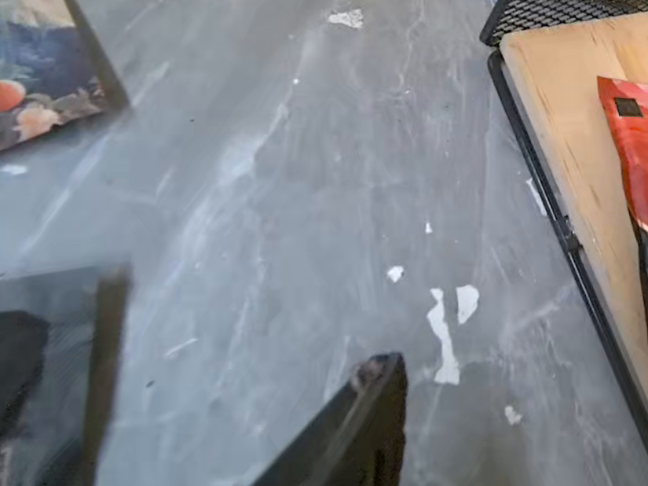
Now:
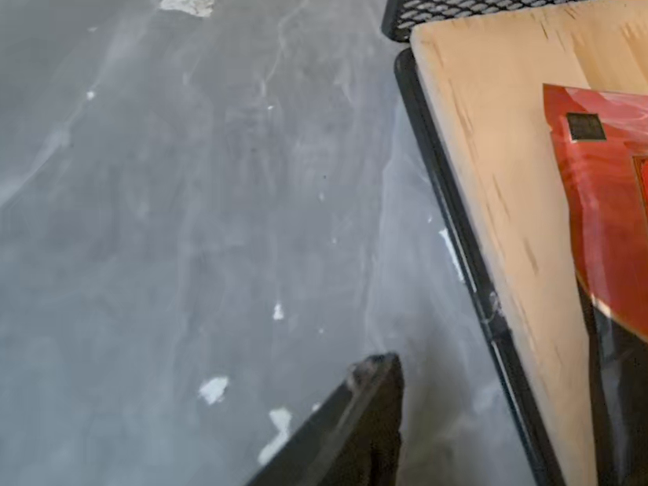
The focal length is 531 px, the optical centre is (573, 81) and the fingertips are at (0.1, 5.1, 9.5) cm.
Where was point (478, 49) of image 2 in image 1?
[549, 52]
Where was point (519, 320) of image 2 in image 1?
[589, 235]
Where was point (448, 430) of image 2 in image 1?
[542, 310]
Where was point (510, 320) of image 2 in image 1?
[582, 237]
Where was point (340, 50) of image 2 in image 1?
[448, 52]
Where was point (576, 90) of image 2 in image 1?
[620, 82]
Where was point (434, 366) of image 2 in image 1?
[529, 270]
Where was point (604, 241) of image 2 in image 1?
[644, 184]
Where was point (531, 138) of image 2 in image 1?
[591, 114]
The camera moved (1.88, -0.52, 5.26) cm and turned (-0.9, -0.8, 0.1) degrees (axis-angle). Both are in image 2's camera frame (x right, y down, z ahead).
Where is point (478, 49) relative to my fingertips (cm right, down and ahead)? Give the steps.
In image 1: (549, 52)
Lens distortion: small
With the camera's turn undone = (549, 52) rotated by (0.9, 0.8, -0.1) degrees = (556, 44)
Parallax in x = 556 - 478 = 78 px
Pixels from centre = 556 - 573 = -17 px
Depth = (focal length * move right - pixels from centre * move ahead) / parallax = (531 * 1.88 - (-17) * 5.26) / 78 = (998.28 - (-89.42)) / 78 = 1087.7 / 78 = 13.9 cm
Right of the camera = (x - centre x) * depth / focal length = (478 - 573) * 13.9 / 531 = -2.5 cm
Down from the camera = (y - centre y) * depth / focal length = (49 - 81) * 13.9 / 531 = -0.8 cm
Offset = (right, down, depth) - fingertips = (-2.5, -0.8, 13.9) - (0.1, 5.1, 9.5) = (-2.6, -5.9, 4.4) cm
Is that point where the fingertips would close? no
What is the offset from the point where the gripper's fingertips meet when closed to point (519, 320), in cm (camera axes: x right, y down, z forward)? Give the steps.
In image 1: (589, 235)
Lens distortion: small
With the camera's turn undone = (589, 235) rotated by (0.9, 0.8, -0.1) degrees = (597, 226)
Parallax in y = 226 - 320 = -94 px
Pixels from centre = 226 - 81 = 145 px
Depth = (focal length * move down - pixels from centre * move ahead) / parallax = (531 * (-0.52) - 145 * 5.26) / (-94) = (-276.12 - 762.7) / (-94) = -1038.82 / (-94) = 11.1 cm
Right of the camera: about -1.1 cm
Down from the camera: about 4.7 cm
Offset = (right, down, depth) - fingertips = (-1.1, 4.7, 11.1) - (0.1, 5.1, 9.5) = (-1.2, -0.4, 1.6) cm
Is that point where the fingertips would close? no
